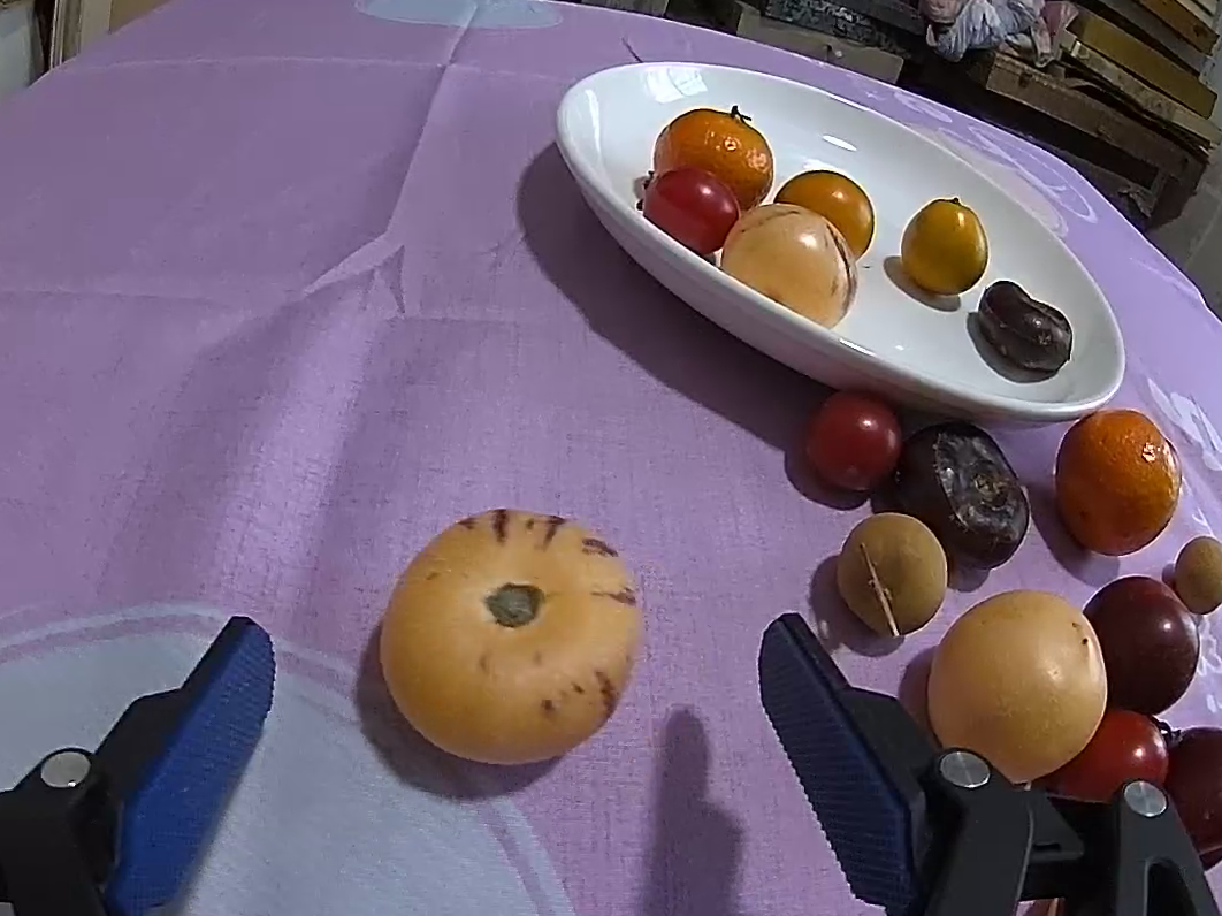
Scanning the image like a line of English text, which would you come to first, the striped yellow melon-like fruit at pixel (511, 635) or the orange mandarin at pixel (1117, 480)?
the striped yellow melon-like fruit
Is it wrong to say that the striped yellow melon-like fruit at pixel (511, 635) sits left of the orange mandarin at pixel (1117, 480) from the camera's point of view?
no
